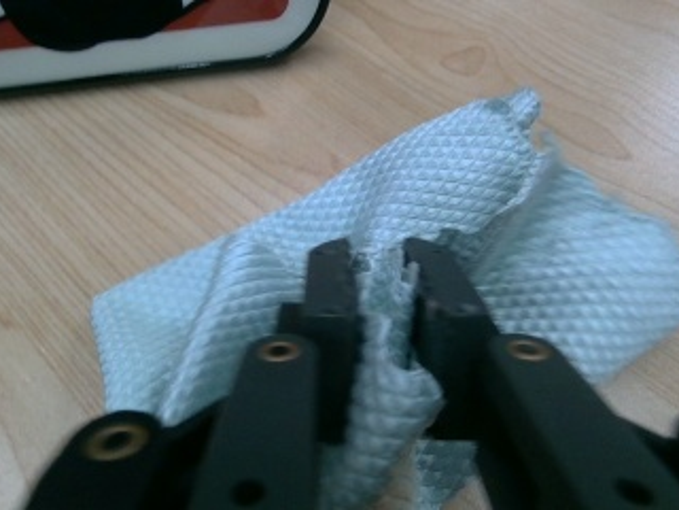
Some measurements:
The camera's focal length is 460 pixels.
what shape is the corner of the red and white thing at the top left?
Its visible corner is rounded.
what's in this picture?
A black gripper is pinching a pale blue textured cloth on a light wood-grain surface, with part of a red and white object with a black edge at the top left.
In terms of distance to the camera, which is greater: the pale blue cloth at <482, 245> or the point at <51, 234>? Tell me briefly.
The point at <51, 234> is further away.
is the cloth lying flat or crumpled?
crumpled, pinched in the gripper
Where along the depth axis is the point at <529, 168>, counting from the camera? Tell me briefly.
Looks like 3.8 inches.
